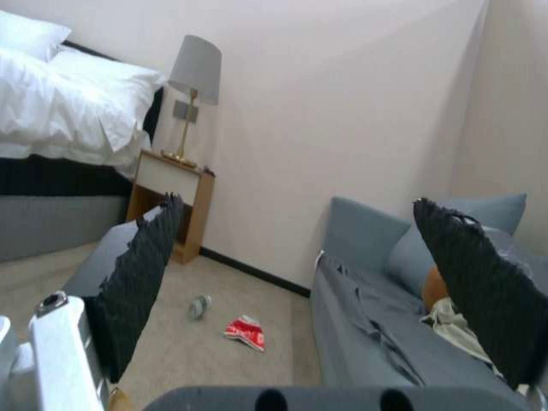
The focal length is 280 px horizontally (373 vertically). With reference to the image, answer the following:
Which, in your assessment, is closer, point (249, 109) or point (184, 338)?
point (184, 338)

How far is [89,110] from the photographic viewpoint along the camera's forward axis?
1272 mm

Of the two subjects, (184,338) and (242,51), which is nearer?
(184,338)

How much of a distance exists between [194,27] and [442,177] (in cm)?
194.6

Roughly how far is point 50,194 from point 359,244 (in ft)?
5.452

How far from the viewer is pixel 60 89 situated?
111.2 cm

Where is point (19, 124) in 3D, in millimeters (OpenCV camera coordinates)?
(-846, -203, 919)

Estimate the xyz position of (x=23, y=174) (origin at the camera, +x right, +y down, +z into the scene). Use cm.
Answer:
(-95.8, -9.0, 105.6)

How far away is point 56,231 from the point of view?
1.233 metres

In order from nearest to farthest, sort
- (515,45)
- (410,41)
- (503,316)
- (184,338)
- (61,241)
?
(503,316) < (184,338) < (61,241) < (515,45) < (410,41)

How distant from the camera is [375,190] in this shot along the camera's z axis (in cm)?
196.8

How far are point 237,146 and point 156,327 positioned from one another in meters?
1.220

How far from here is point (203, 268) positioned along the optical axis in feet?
5.862

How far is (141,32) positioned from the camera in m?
2.038

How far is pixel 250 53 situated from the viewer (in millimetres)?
2009

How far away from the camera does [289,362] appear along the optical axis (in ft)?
3.689

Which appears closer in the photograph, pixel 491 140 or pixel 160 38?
pixel 491 140

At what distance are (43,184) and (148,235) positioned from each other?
1.413 metres

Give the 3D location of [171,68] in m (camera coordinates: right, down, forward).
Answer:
(-0.758, -0.759, 2.045)

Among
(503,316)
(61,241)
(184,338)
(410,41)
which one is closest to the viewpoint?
(503,316)

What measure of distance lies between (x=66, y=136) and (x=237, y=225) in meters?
1.110

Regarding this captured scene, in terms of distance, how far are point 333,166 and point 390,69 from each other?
65.4 centimetres

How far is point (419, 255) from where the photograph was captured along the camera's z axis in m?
1.384
